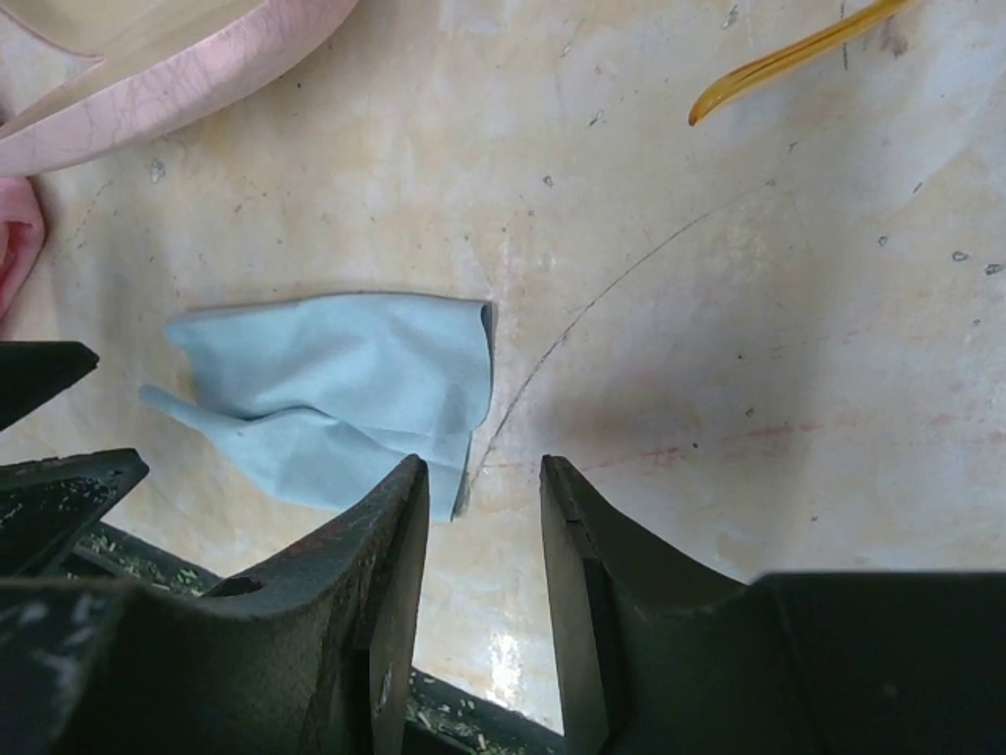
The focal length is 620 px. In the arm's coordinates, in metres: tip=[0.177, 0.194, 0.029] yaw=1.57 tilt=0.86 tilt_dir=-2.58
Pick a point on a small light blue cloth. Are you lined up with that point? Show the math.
Small light blue cloth: at (319, 392)
Where the gripper would land if it went straight down: (529, 446)
Offset right in the picture ≈ -0.076 m
Offset up in the picture ≈ 0.007 m
Picture right, in the arm's axes = (cos(yaw), sin(yaw)) = (cos(1.57), sin(1.57)) = (0.001, 1.000)
Picture up, in the arm's axes = (-sin(yaw), cos(yaw)) = (-1.000, 0.001)
Move = offset right × picture right + offset up × picture up = -0.076 × (0.001, 1.000) + 0.007 × (-1.000, 0.001) = (-0.007, -0.076) m
New position = tip + move = (0.177, 0.194) + (-0.007, -0.076) = (0.170, 0.118) m
Length of the move = √((-0.007)² + (-0.076)²) = 0.076 m
Lined up (within 0.02 m)? 0.076 ≥ 0.02, so no
